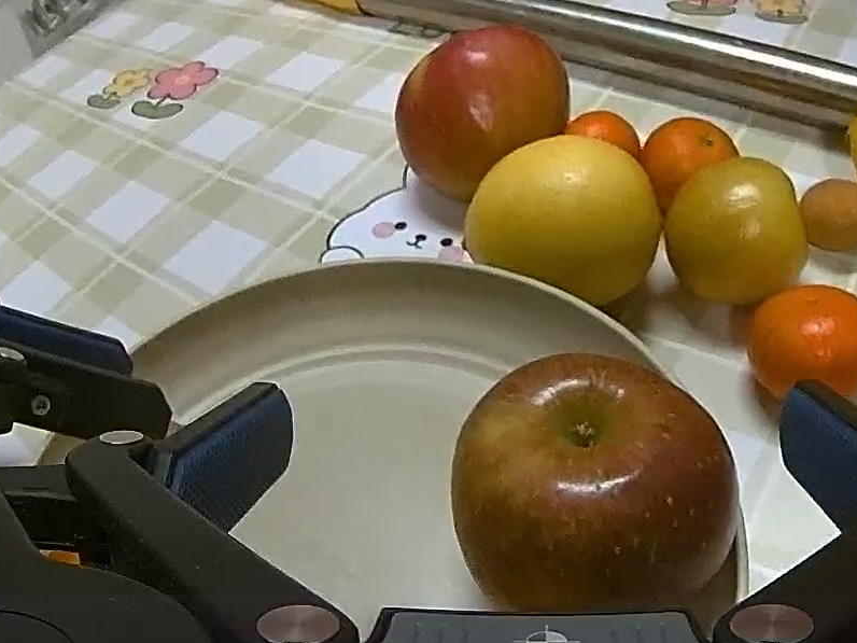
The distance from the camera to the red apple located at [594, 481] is 14.6 cm.
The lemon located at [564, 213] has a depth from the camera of 23.6 cm.
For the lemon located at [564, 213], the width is 5.7 cm.
